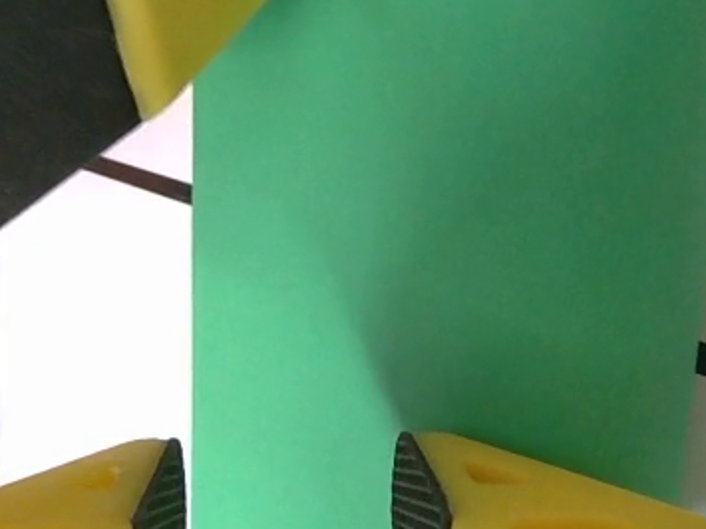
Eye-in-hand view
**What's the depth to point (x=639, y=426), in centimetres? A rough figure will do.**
The camera is 10 centimetres from point (x=639, y=426).

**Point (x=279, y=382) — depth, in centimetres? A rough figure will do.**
13 centimetres, roughly.

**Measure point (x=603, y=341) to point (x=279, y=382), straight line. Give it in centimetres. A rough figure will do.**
The distance is about 5 centimetres.

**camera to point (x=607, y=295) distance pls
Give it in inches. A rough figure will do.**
4 inches, roughly.

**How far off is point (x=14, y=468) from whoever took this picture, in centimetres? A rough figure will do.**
It's 20 centimetres away.

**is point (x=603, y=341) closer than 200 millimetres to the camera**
yes

